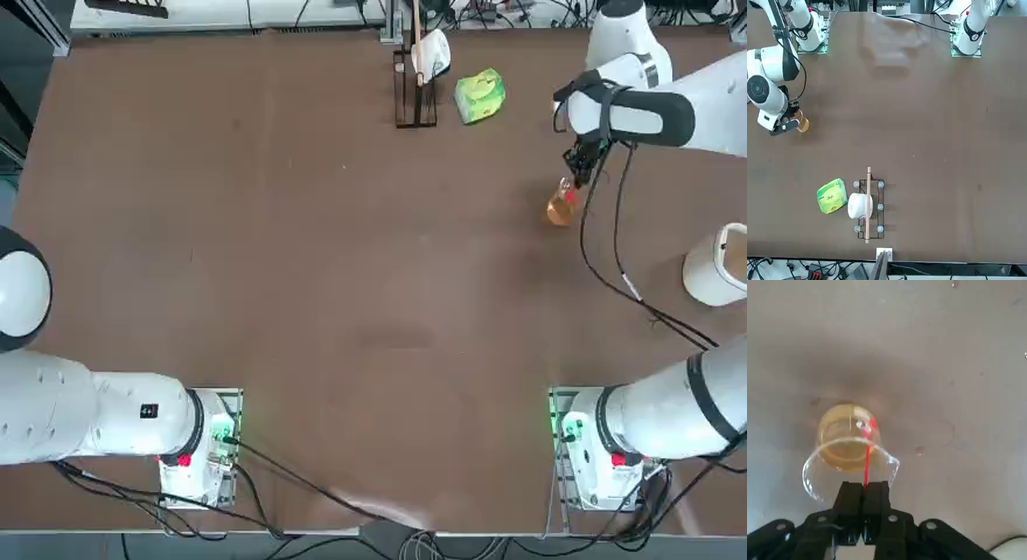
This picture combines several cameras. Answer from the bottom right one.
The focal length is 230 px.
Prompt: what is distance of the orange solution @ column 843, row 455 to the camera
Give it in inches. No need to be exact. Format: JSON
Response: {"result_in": 10}

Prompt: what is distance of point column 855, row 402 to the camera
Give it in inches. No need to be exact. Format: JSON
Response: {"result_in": 10}

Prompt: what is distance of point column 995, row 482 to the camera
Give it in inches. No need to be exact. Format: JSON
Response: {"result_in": 14}

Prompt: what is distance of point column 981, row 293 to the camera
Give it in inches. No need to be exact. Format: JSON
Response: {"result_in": 9}

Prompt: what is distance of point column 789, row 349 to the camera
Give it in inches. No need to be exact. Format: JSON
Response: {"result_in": 9}

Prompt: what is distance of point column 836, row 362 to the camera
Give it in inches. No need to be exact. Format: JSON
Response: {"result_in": 10}

